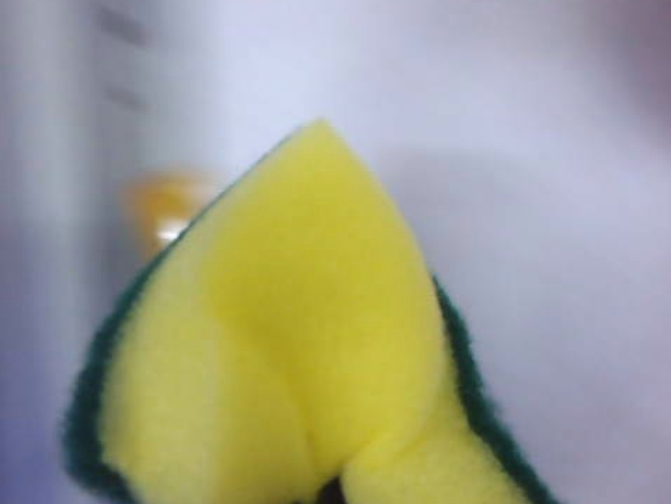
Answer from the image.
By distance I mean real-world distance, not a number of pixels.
Between the point at (647, 375) and the point at (13, 225), the distance is 6.0 in.
Comparing the point at (194, 357) with the point at (226, 96), the object at greater depth is the point at (226, 96).
The camera sees the point at (626, 233) at a depth of 5.2 in.
The real-world distance between the point at (176, 56) and the point at (226, 96) is approximately 0.6 in.
